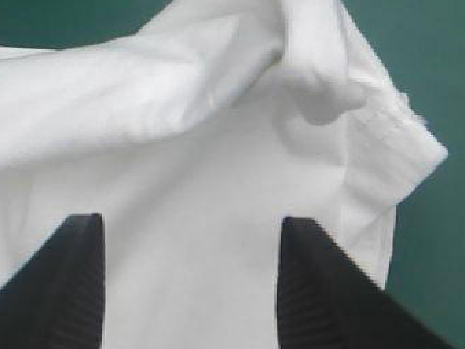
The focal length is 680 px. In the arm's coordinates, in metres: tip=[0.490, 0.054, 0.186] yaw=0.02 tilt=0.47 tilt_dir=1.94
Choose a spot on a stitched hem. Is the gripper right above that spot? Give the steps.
Stitched hem: pixel (391, 120)
Where the gripper would land: (237, 212)
Error right in the image ≈ 0.048 m
Error up in the image ≈ 0.030 m
Image right, in the arm's axes = (cos(yaw), sin(yaw)) = (cos(0.02), sin(0.02)) = (1.000, 0.020)
Image up, in the arm's axes = (-sin(yaw), cos(yaw)) = (-0.020, 1.000)
Move = error right × image right + error up × image up = 0.048 × (1.000, 0.020) + 0.030 × (-0.020, 1.000) = (0.047, 0.031) m
Target = tip + move = (0.490, 0.054) + (0.047, 0.031) = (0.537, 0.085) m
Length of the move = √(0.047² + 0.031²) = 0.056 m
Lined up (within 0.02 m)? 0.056 ≥ 0.02, so no
